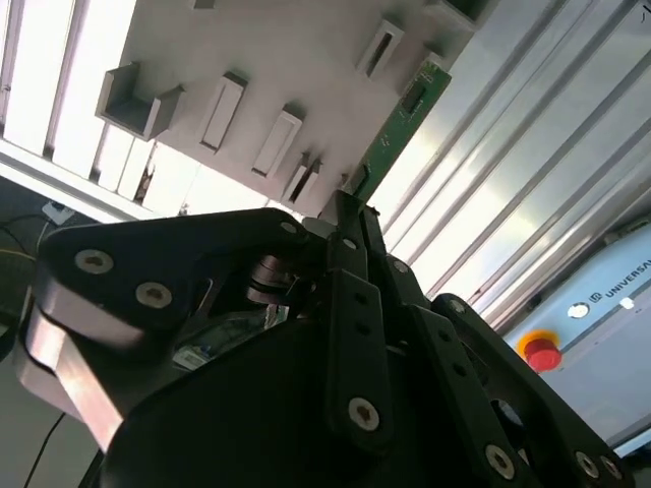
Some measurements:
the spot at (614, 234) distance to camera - 33 cm
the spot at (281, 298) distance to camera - 12 cm
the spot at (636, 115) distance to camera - 30 cm
